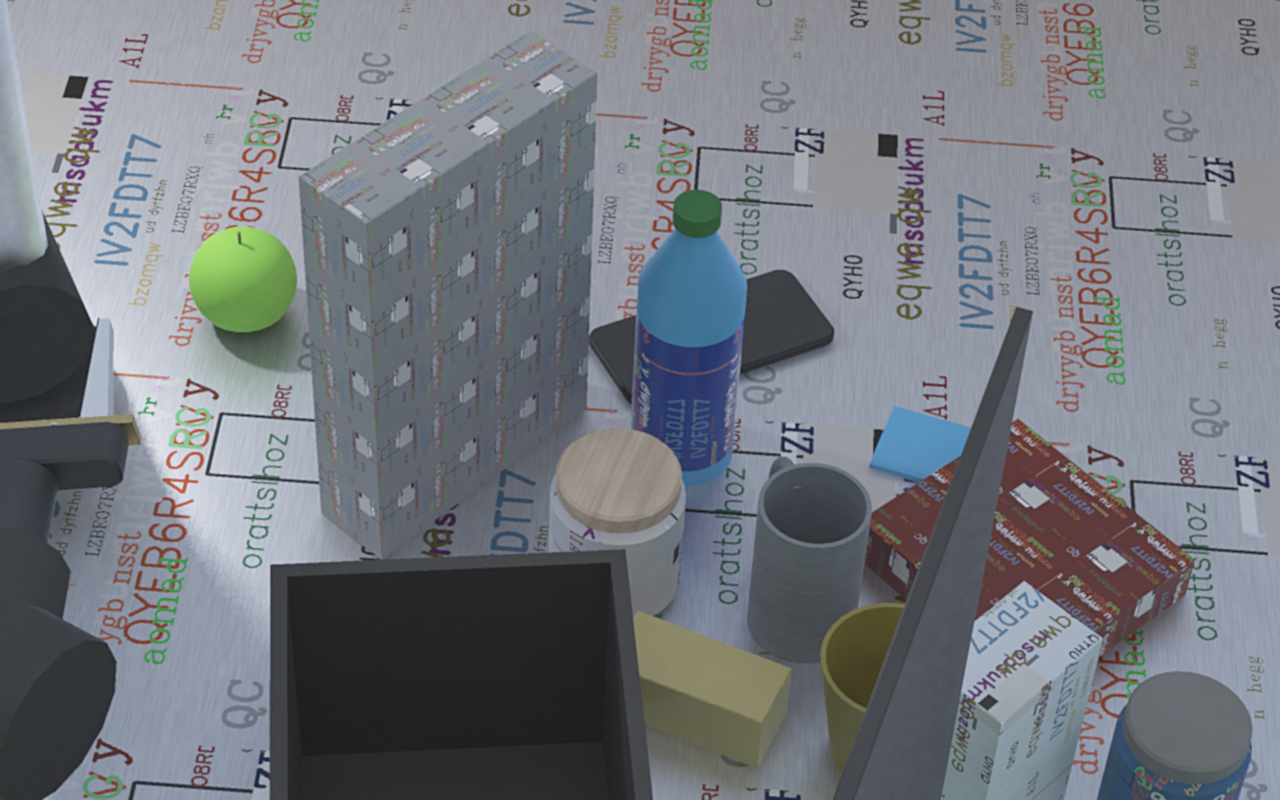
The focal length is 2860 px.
Less than 3 ft from the camera: is that where the box at (709, 690) is?
No
Does the jar at (623, 508) fall at a range of less than 4 ft from the camera?
No
Point (1158, 768) — depth, in feet?
Around 5 ft
delta depth point (498, 272) vs point (946, 545), in feet?
Around 2 ft
Compute the depth of the tile at (917, 444) in camera coordinates. [feet]
Around 6 ft
